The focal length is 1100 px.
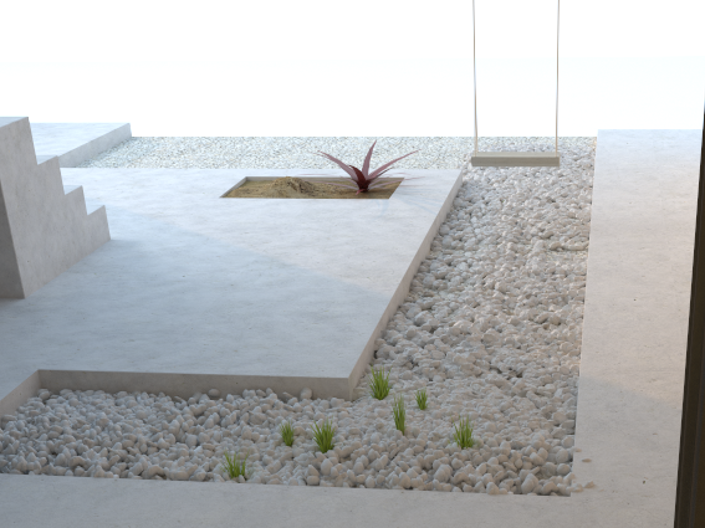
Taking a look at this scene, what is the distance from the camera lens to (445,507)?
3.16m

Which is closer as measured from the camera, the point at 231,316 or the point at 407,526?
the point at 407,526

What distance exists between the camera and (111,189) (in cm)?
704

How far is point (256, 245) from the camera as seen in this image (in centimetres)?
571

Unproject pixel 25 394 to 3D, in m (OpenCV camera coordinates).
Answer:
(-1.20, 0.49, 4.16)

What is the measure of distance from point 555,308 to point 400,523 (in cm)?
197

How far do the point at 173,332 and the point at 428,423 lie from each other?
1.30 metres

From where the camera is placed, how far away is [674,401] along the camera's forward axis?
3755 millimetres

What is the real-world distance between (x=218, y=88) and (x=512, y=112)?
4633mm

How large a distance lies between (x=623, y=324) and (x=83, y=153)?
5111 millimetres

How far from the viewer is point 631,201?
21.0 feet

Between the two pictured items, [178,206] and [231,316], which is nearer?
[231,316]

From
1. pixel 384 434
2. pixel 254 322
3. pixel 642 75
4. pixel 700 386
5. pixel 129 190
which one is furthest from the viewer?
pixel 642 75

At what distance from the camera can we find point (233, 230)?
19.7ft

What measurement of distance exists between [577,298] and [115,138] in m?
5.08

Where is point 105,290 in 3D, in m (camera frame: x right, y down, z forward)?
(-1.11, 0.13, 5.14)

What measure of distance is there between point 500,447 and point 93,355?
172 centimetres

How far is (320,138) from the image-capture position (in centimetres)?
888

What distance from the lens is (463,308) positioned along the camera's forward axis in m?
4.89

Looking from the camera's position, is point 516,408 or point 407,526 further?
point 516,408

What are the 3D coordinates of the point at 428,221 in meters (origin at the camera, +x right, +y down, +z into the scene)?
(0.41, -0.22, 5.97)

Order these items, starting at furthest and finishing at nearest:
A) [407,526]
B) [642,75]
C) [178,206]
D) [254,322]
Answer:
[642,75]
[178,206]
[254,322]
[407,526]

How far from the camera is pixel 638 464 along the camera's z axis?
10.9 ft
